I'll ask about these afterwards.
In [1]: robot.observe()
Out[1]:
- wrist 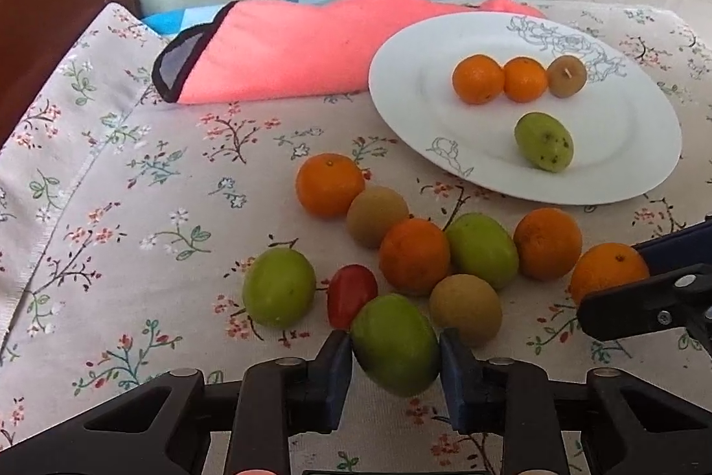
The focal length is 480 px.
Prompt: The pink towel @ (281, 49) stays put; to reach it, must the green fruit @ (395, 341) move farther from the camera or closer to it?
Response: farther

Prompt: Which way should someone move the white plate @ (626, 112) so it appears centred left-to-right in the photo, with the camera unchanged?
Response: left

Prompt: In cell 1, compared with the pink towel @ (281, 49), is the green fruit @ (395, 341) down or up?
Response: down

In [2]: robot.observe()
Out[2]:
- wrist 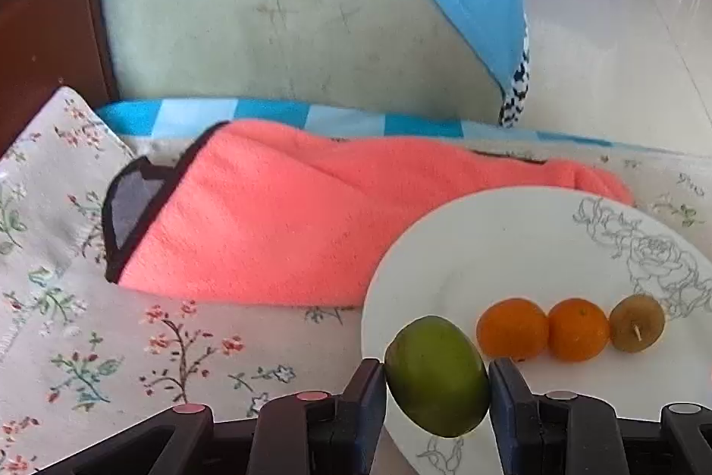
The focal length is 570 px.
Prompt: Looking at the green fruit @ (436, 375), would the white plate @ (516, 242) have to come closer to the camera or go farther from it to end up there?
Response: closer

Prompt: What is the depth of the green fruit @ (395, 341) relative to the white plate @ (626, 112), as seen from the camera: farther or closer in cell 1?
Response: closer

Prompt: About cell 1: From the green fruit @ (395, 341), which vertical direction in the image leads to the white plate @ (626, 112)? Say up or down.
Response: up

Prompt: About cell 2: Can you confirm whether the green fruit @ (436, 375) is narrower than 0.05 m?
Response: yes

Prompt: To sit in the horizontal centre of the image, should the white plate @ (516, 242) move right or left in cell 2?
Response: left

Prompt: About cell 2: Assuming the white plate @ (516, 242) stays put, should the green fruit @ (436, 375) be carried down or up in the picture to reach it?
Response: up

